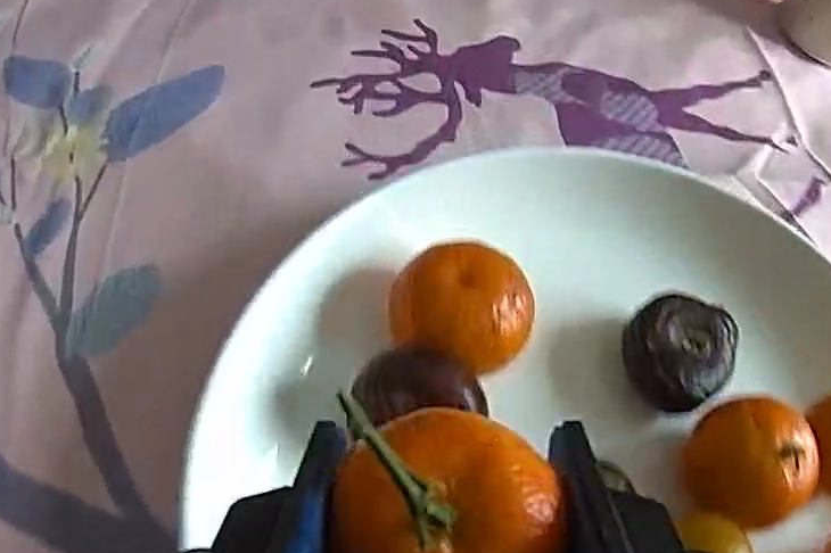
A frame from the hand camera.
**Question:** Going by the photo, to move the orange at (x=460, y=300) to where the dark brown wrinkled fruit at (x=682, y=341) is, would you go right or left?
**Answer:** Right

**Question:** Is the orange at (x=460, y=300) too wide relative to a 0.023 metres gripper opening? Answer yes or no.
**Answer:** Yes

